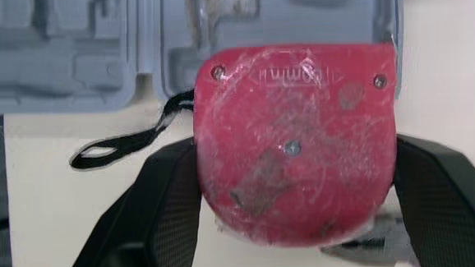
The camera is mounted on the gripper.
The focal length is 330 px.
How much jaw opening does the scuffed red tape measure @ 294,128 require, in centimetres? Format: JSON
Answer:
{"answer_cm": 5.5}
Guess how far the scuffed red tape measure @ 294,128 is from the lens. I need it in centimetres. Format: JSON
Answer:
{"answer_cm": 8.9}
